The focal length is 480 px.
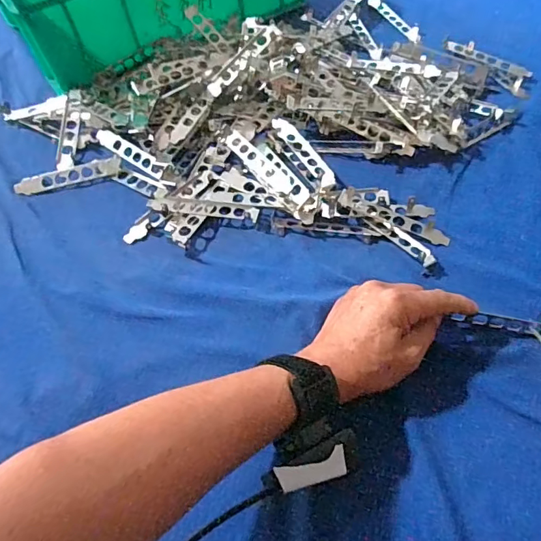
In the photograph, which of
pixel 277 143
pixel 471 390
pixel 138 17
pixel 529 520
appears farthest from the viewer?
pixel 138 17

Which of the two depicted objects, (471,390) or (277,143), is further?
(277,143)

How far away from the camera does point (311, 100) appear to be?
1.787ft

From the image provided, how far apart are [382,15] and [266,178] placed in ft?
1.205

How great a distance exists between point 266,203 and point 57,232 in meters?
0.226

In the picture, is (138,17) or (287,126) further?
(138,17)

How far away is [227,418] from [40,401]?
0.226 m

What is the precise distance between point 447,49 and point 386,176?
0.247 m

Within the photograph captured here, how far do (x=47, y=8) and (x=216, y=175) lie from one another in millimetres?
272

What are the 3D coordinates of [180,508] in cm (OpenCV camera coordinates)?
(-4.9, 13.0, 27.0)

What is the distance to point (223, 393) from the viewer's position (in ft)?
0.978

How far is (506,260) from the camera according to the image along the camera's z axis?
455 millimetres

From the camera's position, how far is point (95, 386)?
437mm

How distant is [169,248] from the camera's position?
1.645ft

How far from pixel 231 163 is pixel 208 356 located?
229mm

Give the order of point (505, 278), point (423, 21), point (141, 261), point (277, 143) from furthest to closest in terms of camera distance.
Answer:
point (423, 21) > point (277, 143) > point (141, 261) > point (505, 278)

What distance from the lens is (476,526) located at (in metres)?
0.334

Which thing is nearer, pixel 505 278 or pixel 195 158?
pixel 505 278

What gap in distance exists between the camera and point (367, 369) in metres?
0.352

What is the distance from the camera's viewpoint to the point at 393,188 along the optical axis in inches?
20.21

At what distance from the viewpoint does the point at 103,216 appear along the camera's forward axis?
534mm

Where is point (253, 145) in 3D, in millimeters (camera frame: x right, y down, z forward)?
(-18, -144, 546)

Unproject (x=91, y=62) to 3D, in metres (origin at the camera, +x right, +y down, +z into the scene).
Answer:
(-0.227, -0.268, 0.625)
